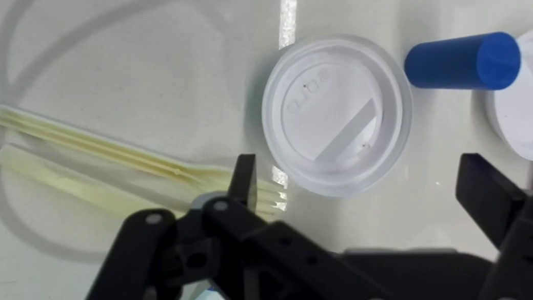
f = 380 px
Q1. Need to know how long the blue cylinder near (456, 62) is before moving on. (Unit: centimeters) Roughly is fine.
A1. 6 cm

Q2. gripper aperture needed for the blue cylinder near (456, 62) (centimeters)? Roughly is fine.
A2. 3 cm

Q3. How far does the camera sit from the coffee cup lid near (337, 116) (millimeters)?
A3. 232 mm

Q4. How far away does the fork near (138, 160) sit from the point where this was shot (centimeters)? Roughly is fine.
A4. 20 cm

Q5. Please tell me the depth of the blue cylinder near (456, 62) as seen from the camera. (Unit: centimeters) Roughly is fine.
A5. 20 cm

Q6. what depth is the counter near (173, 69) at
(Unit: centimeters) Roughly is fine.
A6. 20 cm

